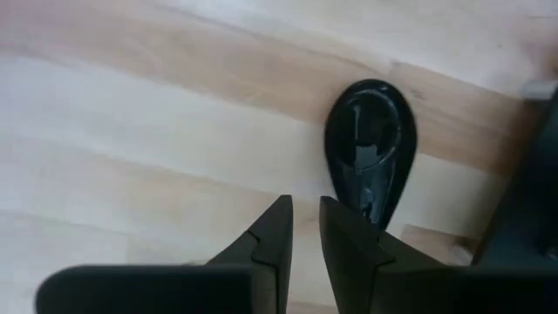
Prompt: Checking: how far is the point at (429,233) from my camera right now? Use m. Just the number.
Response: 0.177

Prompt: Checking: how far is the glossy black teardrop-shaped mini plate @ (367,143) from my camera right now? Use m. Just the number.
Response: 0.147

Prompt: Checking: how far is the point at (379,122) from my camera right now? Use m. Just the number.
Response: 0.146

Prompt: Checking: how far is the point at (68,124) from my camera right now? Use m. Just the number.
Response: 0.143

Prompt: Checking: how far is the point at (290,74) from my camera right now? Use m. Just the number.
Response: 0.147

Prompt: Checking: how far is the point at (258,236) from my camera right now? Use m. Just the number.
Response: 0.072

